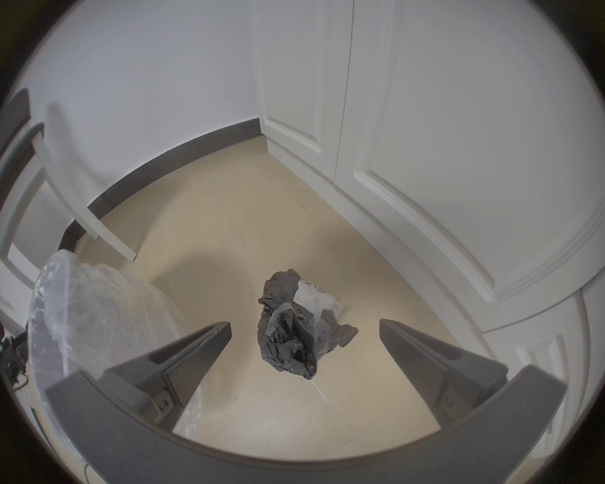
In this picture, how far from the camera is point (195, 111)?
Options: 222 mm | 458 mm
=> 458 mm
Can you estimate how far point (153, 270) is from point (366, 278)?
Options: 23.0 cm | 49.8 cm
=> 49.8 cm
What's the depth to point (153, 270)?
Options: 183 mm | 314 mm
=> 314 mm
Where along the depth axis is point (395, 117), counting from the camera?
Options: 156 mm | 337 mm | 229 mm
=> 156 mm
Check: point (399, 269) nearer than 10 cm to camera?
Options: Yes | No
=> No
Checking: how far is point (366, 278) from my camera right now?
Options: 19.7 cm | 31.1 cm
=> 31.1 cm
